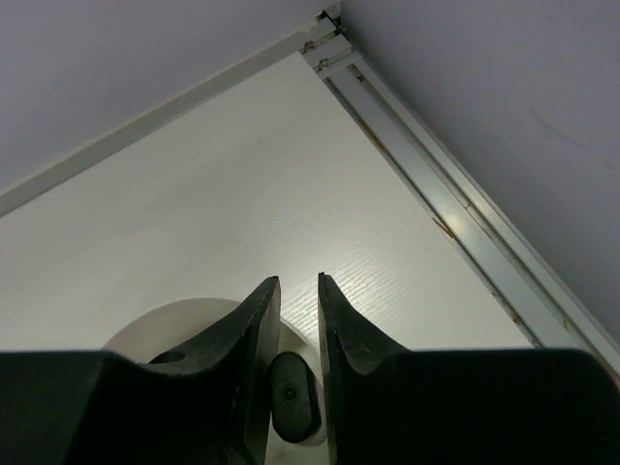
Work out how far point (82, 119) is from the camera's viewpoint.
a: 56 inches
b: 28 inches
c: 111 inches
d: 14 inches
d
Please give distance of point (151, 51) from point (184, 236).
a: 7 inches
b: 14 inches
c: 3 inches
a
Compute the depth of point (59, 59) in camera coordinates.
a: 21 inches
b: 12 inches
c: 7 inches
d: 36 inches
b
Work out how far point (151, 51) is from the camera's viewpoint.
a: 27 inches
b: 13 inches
b
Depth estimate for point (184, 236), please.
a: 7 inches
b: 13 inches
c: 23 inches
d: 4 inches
b
